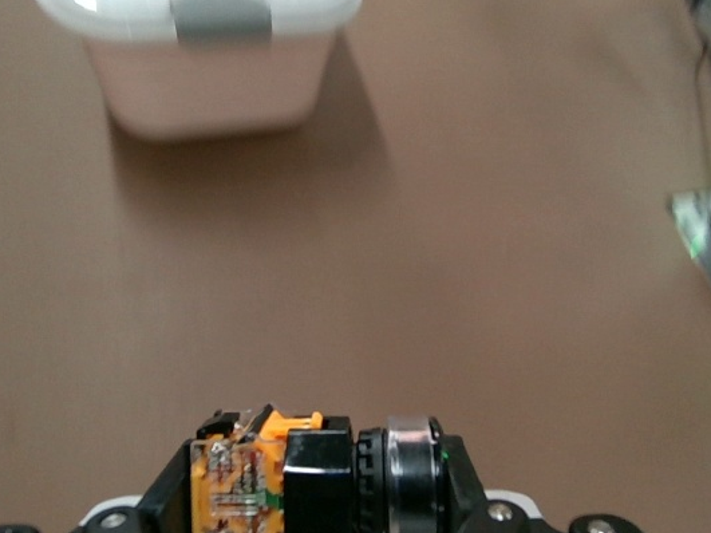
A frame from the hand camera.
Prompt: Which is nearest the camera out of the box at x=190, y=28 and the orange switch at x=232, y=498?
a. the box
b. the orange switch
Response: b

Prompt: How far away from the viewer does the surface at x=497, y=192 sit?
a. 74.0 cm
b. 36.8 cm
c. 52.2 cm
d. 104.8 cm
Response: c

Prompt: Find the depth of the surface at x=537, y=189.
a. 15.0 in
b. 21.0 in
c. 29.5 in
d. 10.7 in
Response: b

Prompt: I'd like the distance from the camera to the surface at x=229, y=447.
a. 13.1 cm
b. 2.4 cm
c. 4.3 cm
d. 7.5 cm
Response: a

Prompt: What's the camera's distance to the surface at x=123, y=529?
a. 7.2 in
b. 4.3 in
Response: b

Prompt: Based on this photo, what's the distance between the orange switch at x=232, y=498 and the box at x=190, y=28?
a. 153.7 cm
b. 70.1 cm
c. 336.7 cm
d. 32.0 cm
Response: d

